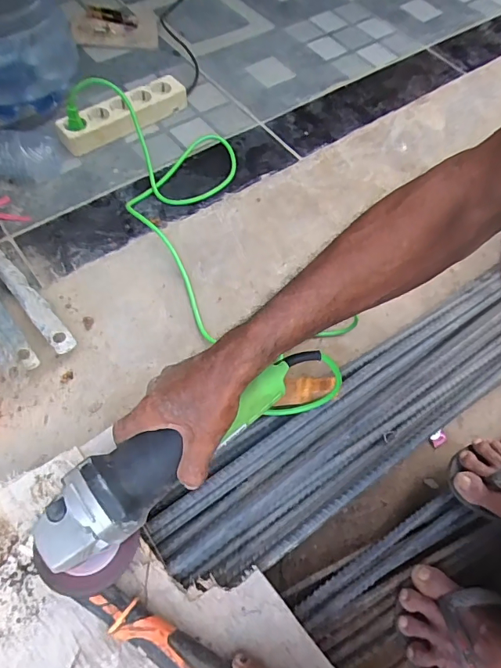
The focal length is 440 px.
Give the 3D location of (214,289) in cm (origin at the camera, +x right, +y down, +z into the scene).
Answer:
(-5.7, -6.9, 67.9)

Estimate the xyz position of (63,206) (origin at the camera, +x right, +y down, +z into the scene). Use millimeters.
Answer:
(-300, -204, 701)

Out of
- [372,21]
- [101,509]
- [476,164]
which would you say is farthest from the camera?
[372,21]

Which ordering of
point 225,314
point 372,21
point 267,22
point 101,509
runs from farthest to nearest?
1. point 372,21
2. point 267,22
3. point 225,314
4. point 101,509

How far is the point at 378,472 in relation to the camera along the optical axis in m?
0.514

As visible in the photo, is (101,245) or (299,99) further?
(299,99)

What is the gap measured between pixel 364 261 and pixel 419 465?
16.14 inches

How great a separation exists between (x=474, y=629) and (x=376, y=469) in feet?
0.588

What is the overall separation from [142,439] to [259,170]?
22.57 inches

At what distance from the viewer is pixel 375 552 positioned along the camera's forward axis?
52.8 centimetres

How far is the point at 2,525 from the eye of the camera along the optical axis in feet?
1.465

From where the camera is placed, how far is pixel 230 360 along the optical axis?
357mm

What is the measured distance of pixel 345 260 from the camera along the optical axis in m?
0.350

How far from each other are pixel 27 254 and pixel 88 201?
0.434 ft

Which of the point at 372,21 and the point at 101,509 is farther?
the point at 372,21

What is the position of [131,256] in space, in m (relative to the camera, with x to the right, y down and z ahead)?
(-0.183, -0.118, 0.669)

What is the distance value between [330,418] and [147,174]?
1.665 feet

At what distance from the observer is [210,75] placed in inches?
34.46

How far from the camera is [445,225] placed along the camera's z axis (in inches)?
13.16

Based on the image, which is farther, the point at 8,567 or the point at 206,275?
the point at 206,275

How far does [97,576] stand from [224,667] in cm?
14.0

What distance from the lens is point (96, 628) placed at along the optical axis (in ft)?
1.353

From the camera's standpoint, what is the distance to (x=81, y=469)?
373mm
